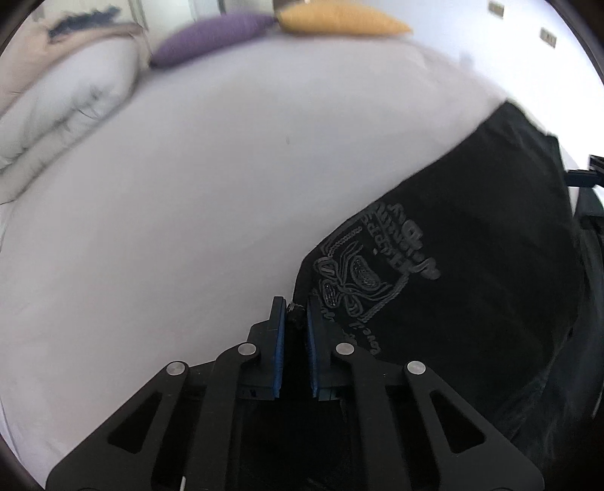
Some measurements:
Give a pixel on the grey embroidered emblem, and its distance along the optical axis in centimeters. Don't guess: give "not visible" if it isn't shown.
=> (362,278), 13.1 centimeters
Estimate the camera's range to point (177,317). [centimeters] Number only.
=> 13.1
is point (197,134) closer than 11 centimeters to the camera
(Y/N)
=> N
